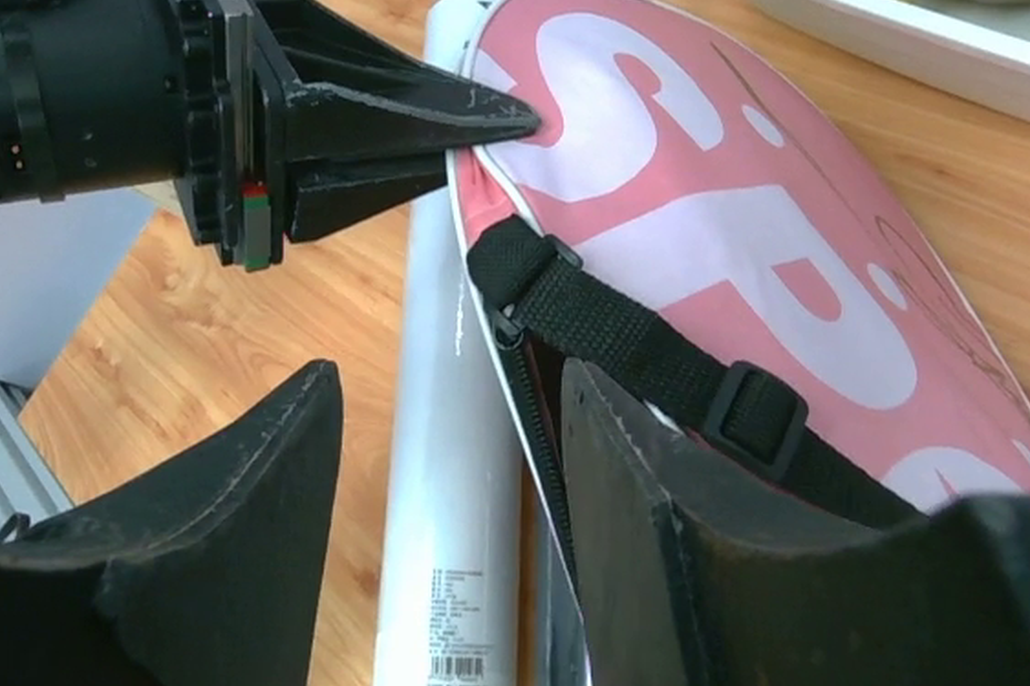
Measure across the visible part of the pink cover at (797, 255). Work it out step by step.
Actual size ≈ 21.9 cm
Opposite edges: (473, 65), (1020, 387)
Apparent size = √((1020 - 473)² + (387 - 65)²) = 635 px
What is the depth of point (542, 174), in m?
0.219
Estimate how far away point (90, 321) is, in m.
0.621
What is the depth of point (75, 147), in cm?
20.2
